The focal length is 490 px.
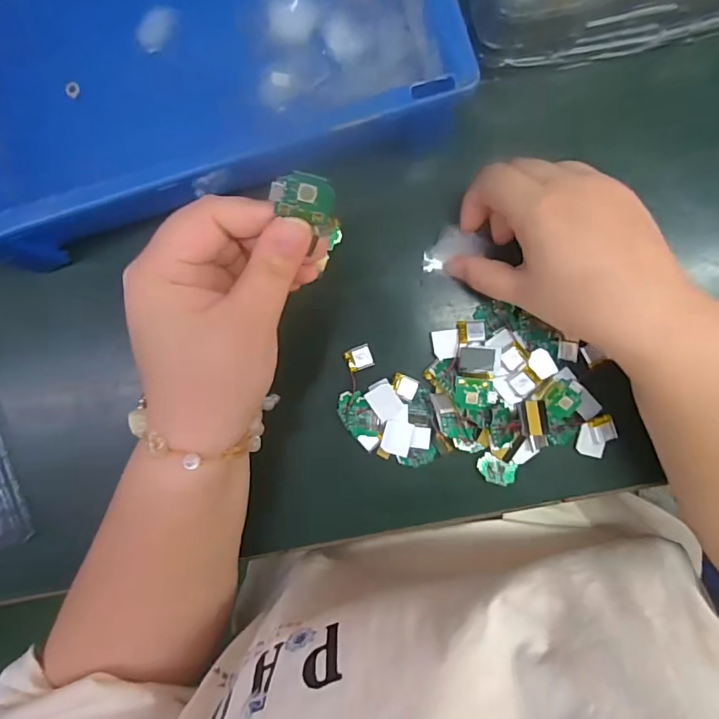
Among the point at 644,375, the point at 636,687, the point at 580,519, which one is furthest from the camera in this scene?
the point at 580,519

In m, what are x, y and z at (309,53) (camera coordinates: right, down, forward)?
(-0.031, -0.190, 0.304)

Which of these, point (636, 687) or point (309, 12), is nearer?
point (636, 687)

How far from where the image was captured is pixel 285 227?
19.9cm

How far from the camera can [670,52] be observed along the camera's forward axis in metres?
0.320

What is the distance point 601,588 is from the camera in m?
0.230

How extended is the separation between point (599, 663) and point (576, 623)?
19 mm

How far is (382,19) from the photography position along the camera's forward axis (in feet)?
0.992

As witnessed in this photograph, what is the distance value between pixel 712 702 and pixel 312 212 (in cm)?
23.7

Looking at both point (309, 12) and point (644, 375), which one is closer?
point (644, 375)

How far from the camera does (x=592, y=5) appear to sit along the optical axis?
267 millimetres

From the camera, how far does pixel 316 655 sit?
212 mm

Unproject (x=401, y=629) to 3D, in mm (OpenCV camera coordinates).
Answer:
(19, 119, 216)

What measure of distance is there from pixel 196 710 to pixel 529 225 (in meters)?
0.279

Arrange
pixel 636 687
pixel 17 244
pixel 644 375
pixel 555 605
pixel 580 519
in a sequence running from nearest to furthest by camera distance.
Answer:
1. pixel 636 687
2. pixel 555 605
3. pixel 644 375
4. pixel 17 244
5. pixel 580 519

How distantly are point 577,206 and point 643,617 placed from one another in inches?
7.60

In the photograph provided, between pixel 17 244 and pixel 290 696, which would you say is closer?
pixel 290 696

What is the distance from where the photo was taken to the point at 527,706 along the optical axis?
7.57 inches

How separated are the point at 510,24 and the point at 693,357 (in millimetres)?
201

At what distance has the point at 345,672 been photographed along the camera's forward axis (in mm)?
199

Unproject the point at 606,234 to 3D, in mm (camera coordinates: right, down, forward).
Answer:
(123, -62, 245)

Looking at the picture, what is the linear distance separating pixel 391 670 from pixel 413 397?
16.1 cm

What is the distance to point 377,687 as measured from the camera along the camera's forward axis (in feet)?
0.616
